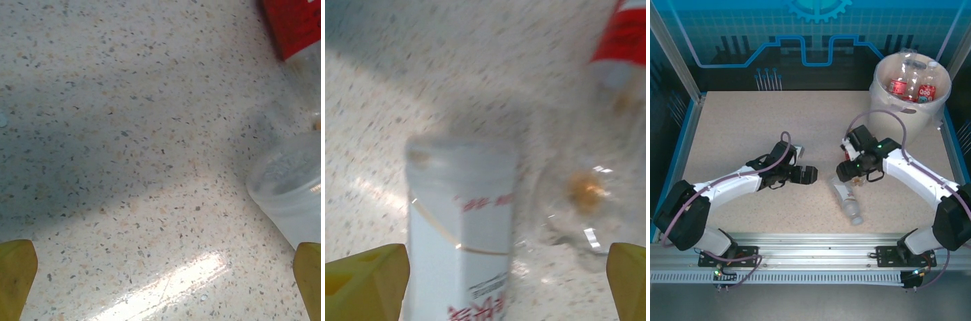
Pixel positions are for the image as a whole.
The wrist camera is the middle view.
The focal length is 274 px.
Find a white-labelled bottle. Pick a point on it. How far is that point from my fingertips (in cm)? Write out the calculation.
Where the fingertips would meet: at (507, 257), depth ≈ 9.3 cm
White-labelled bottle: at (461, 223), depth ≈ 14.2 cm
Forward = object depth − fingertip depth = 14.2 − 9.3 = 4.9 cm
Right of the fingertips ≈ -2.3 cm
Down from the fingertips ≈ 0.0 cm
Straight-line distance = √(forward² + right² + down²) = √(4.9² + (-2.3)² + 0.0²) = 5.4 cm
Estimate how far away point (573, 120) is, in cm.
19.4
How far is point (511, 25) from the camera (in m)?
0.192
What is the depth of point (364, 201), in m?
0.218
